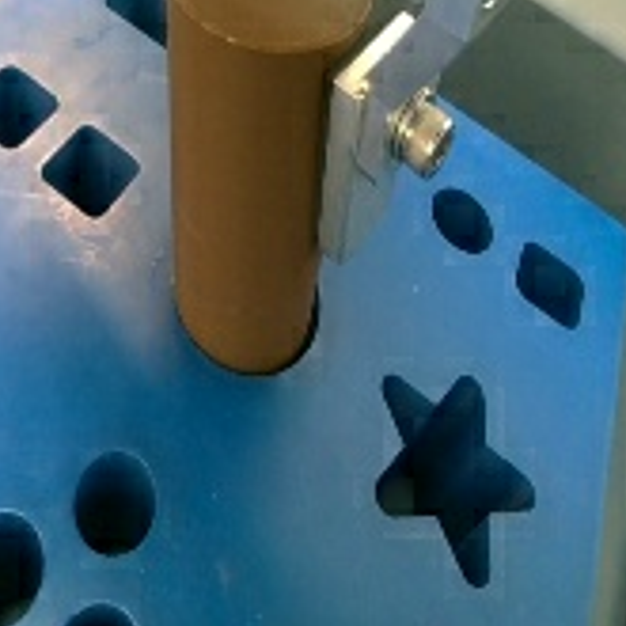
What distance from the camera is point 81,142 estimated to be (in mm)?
182

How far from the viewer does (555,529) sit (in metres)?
0.17

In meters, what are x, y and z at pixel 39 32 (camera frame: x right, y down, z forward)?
(-0.095, -0.074, 0.194)

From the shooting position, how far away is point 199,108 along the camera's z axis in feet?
0.37

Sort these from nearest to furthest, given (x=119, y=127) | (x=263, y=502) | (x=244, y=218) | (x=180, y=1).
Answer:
(x=180, y=1) < (x=244, y=218) < (x=263, y=502) < (x=119, y=127)

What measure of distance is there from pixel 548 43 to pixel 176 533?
0.818ft

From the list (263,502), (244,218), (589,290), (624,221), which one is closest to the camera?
(244,218)

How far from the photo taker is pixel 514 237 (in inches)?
8.37

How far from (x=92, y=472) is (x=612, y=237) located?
191 millimetres

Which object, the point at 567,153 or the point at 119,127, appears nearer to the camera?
the point at 119,127

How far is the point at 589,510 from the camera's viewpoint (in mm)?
172

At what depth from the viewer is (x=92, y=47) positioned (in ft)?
0.65

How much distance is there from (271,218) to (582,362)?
11.9 cm

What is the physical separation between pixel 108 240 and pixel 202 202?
53 millimetres

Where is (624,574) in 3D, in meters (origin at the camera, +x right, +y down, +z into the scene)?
(0.110, 0.070, 0.226)

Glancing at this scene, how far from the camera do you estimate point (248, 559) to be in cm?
13.8

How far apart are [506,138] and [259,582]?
0.24m

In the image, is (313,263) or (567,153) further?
(567,153)

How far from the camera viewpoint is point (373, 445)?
0.527 feet

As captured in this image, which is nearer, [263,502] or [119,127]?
[263,502]

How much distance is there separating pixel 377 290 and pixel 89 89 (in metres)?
0.11

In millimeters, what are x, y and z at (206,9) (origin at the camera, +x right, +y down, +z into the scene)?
(-19, -41, 103)

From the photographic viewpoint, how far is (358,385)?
6.60 inches
